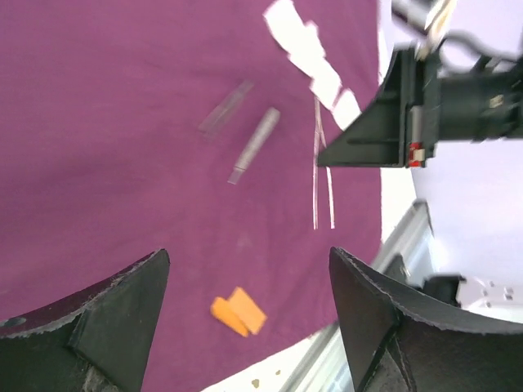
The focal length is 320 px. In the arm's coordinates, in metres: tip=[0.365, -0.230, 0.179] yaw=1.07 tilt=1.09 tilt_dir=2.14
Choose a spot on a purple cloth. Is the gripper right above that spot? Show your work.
Purple cloth: pixel (111, 175)
Going straight down, the gripper lands at: (122, 233)
Error right in the picture ≈ -0.010 m
Error up in the picture ≈ 0.048 m
Picture right, in the arm's axes = (cos(yaw), sin(yaw)) = (cos(1.07), sin(1.07)) = (0.480, 0.877)
Picture up, in the arm's axes = (-sin(yaw), cos(yaw)) = (-0.877, 0.480)
Move = error right * picture right + error up * picture up = -0.010 * (0.480, 0.877) + 0.048 * (-0.877, 0.480) = (-0.047, 0.014) m
Goal = tip + move = (0.365, -0.230) + (-0.047, 0.014) = (0.318, -0.216) m
Distance to move = sqrt((-0.047)^2 + 0.014^2) = 0.049 m
Lined up (within 0.02 m)? 0.049 >= 0.02, so no
